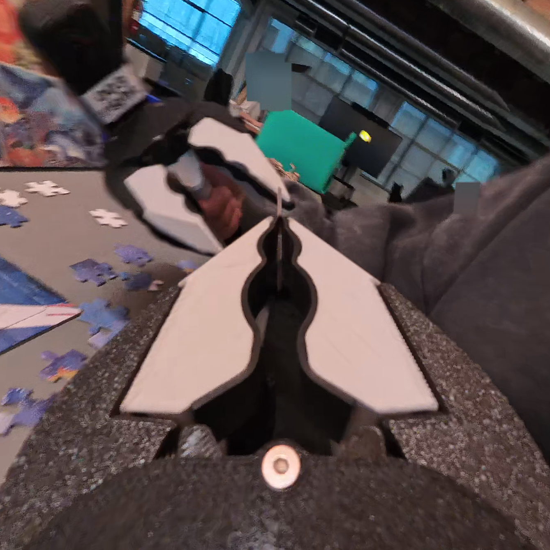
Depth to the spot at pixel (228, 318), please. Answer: 8.5 centimetres
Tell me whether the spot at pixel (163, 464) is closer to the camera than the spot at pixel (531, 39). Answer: yes
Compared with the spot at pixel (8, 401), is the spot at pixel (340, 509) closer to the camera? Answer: yes
